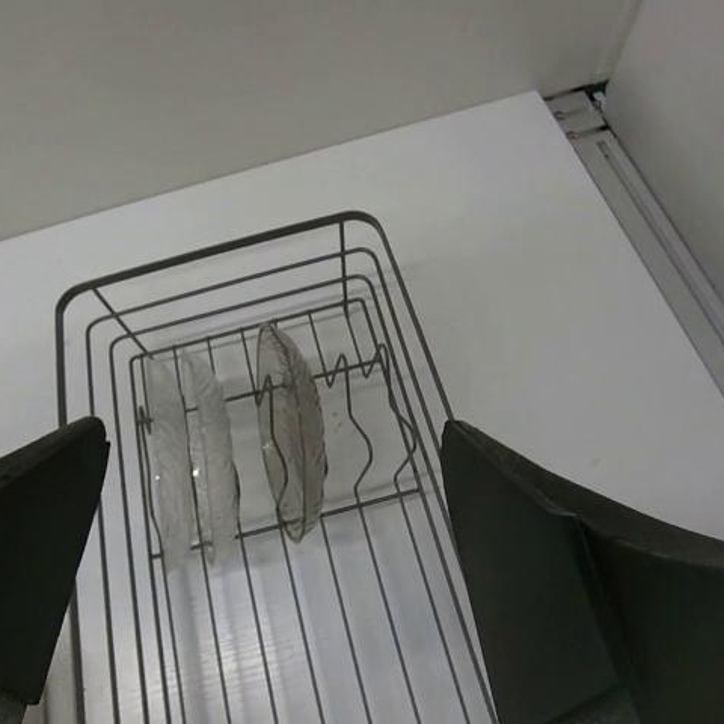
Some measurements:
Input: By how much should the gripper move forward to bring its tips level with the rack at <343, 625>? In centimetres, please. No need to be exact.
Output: 4
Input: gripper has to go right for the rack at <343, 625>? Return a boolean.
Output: true
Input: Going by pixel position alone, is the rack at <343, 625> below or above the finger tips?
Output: below
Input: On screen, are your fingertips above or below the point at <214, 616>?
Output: above
